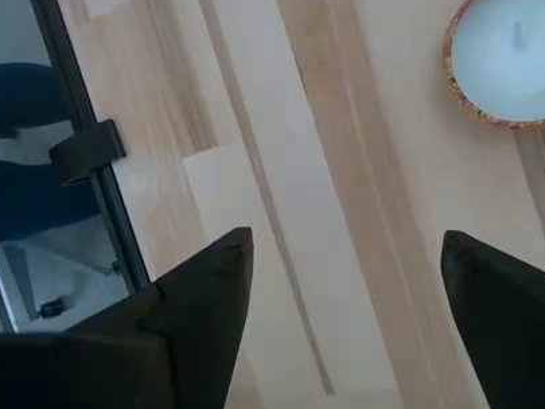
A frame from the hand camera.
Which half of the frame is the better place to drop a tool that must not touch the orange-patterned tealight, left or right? Left.
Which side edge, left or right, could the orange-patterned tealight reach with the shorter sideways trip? Right.
